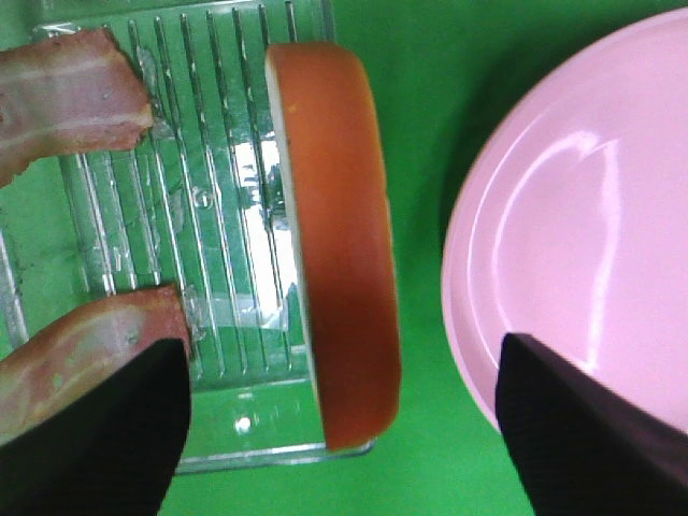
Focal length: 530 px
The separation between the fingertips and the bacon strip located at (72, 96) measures eighteen centimetres.
